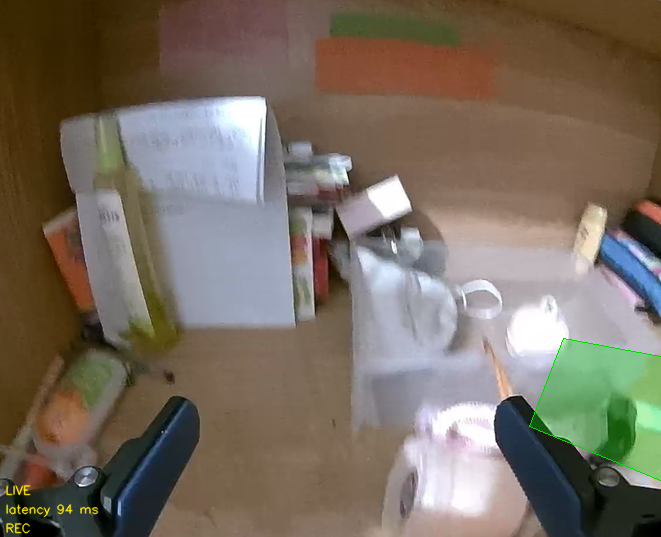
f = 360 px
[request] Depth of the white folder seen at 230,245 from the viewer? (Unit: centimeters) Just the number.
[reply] 31.0
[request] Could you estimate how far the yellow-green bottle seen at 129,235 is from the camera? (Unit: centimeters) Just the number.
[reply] 25.7
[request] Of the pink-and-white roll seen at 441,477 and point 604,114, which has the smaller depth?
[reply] pink-and-white roll seen at 441,477
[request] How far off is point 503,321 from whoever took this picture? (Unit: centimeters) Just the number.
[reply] 34.3
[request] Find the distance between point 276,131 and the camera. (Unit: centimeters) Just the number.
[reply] 24.6
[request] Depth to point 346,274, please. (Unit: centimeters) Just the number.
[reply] 36.8
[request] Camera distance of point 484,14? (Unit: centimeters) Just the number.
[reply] 31.2
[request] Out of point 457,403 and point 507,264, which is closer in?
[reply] point 457,403
